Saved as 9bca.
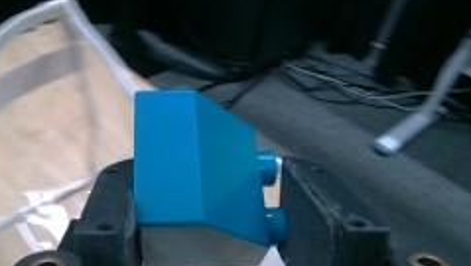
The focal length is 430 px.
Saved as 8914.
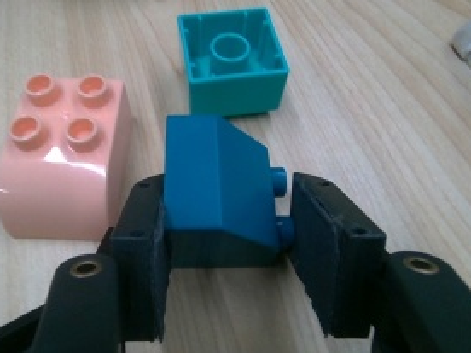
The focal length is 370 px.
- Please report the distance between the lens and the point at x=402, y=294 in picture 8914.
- 6.3 cm
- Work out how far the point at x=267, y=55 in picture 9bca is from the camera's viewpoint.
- 180.8 cm
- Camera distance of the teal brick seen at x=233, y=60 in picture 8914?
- 11.8 cm
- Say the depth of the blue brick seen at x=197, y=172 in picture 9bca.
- 8.5 cm
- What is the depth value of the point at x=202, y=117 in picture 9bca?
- 9.2 cm
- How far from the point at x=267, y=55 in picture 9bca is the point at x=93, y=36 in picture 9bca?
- 157.0 cm
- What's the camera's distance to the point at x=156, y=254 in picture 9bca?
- 9.1 cm
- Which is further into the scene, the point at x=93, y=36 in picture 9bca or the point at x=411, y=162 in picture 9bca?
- the point at x=411, y=162 in picture 9bca
